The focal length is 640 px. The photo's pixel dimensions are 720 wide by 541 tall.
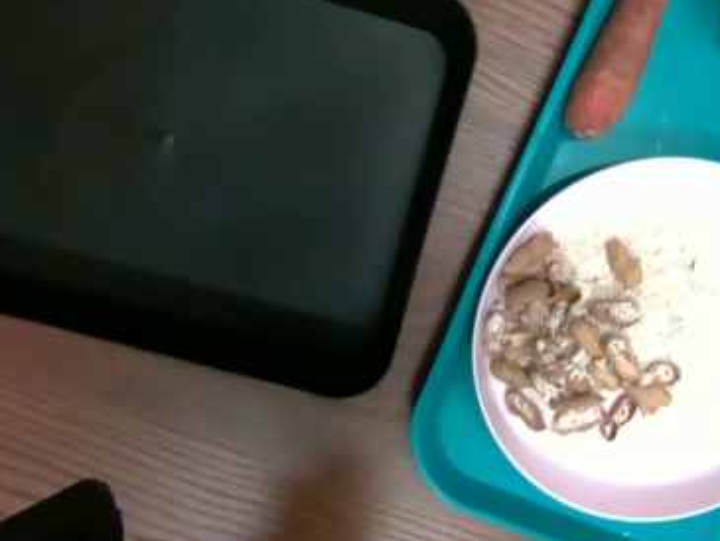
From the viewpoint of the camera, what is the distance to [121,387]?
1.128 feet

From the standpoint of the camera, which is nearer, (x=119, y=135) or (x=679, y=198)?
(x=679, y=198)

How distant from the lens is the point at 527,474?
31.9cm

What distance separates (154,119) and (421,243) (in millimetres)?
141

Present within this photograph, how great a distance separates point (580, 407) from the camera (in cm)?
31.7

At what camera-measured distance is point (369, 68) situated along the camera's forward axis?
31.0 centimetres

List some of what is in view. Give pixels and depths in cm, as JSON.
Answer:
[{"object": "black tray", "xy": [152, 131], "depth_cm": 32.2}]

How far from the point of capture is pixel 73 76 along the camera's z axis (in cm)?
32.0

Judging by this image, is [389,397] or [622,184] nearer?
[622,184]

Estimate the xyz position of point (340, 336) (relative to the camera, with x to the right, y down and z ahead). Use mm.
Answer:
(-9, 34, 330)

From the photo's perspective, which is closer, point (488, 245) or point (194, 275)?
point (488, 245)

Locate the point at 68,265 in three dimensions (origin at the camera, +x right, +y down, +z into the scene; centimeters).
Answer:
(-14.4, -0.2, 33.5)

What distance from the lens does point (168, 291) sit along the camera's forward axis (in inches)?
13.12

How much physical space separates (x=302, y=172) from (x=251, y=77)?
5.0cm

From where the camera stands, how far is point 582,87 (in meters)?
0.288

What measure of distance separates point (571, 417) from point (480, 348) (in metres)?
0.064

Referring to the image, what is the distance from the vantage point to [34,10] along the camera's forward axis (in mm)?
317

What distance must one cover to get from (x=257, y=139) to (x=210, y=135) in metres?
0.023
